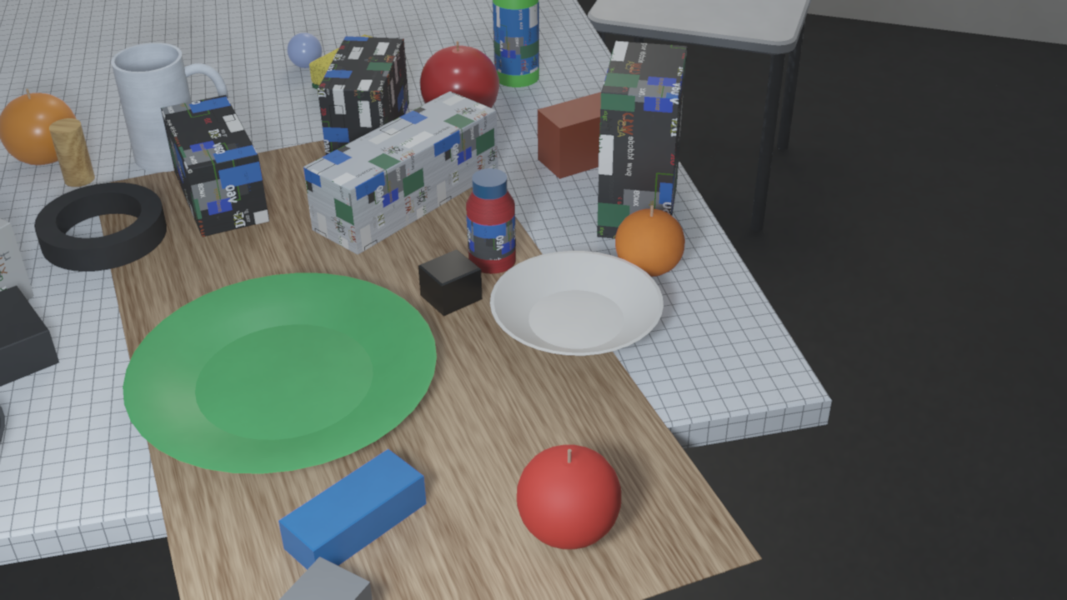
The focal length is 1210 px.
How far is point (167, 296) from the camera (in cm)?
104.5
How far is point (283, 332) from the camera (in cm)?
99.7
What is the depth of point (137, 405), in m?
0.91
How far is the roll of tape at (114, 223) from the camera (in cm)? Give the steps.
Physical span: about 11.0 cm
Opposite edges: (38, 241), (163, 212)
Span in the image = sqrt((163 - 38)^2 + (241 - 212)^2) = 128 px
Depth = focal length * physical span / span in the image = 1210 * 11.0 / 128 = 104.0 cm
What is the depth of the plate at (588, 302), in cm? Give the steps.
Physical span: about 14.3 cm
Opposite edges: (490, 302), (663, 302)
Span in the image = 663 - 490 = 173 px
Depth = focal length * physical span / span in the image = 1210 * 14.3 / 173 = 100.0 cm
